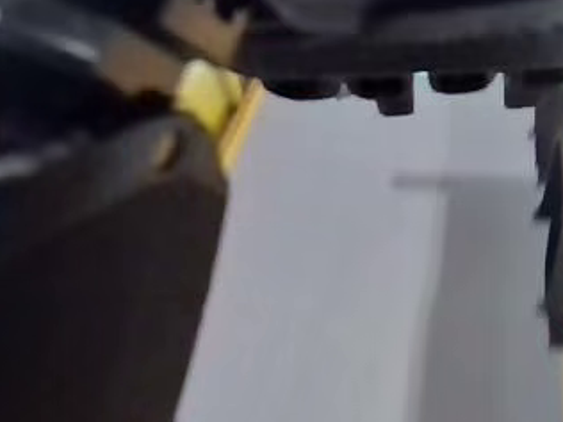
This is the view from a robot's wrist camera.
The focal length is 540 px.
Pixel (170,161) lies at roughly 7.4 centimeters from the camera.
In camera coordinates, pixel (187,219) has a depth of 8.1 centimeters.
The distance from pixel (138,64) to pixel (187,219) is 2.4 centimeters.
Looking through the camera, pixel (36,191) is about 5.7 centimeters away.
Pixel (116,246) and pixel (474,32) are 5.1 centimeters apart.
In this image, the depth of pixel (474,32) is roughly 6.2 centimeters.
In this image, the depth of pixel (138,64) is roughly 6.7 centimeters.
